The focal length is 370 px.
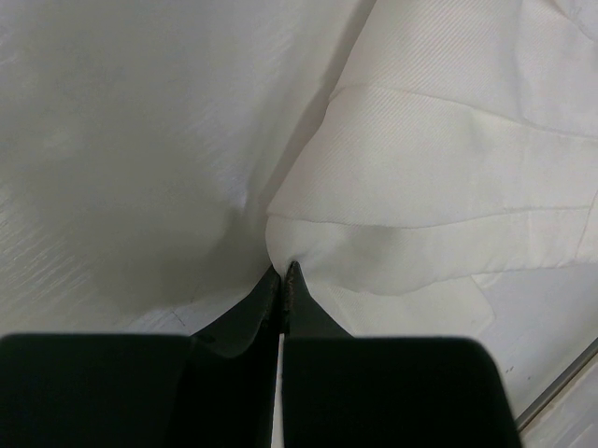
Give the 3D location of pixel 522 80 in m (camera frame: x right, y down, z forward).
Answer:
(0.097, -0.064, 0.158)

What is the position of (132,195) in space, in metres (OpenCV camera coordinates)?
(-0.052, -0.010, 0.115)

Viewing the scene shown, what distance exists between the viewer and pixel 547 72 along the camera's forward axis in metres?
0.164

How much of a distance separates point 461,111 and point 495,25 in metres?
0.034

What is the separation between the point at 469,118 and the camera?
0.151 metres

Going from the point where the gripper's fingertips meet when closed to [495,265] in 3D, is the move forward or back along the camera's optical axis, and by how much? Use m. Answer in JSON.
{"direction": "forward", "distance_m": 0.056}

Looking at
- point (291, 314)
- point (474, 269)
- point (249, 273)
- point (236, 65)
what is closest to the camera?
point (291, 314)

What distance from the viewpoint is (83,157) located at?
0.345 feet

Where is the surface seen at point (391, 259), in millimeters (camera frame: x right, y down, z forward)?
(40, 14, 162)

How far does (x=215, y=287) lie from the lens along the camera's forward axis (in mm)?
141

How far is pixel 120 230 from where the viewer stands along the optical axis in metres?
0.117

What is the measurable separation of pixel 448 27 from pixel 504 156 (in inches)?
2.80

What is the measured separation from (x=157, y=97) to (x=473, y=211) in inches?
5.71

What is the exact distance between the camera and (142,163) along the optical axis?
0.113 metres

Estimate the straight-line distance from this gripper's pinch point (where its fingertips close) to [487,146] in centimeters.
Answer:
10.5

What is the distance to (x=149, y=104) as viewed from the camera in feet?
0.352

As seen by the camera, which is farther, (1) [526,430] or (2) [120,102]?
(1) [526,430]

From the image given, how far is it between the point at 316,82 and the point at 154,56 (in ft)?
0.172

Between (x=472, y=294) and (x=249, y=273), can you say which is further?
(x=472, y=294)

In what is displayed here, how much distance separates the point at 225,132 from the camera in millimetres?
120

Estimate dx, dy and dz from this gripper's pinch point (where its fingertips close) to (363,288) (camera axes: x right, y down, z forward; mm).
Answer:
(35, 11, 17)

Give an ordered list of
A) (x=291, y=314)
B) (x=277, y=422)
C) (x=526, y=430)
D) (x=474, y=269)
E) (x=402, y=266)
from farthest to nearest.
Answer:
(x=526, y=430) → (x=474, y=269) → (x=402, y=266) → (x=291, y=314) → (x=277, y=422)

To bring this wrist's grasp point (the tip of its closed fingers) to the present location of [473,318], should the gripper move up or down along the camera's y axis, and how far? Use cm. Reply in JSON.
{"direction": "down", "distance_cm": 4.0}

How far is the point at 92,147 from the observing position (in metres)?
0.105

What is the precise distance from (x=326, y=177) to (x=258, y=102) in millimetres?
35

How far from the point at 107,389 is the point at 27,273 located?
0.339 ft

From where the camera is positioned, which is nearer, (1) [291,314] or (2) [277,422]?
(2) [277,422]
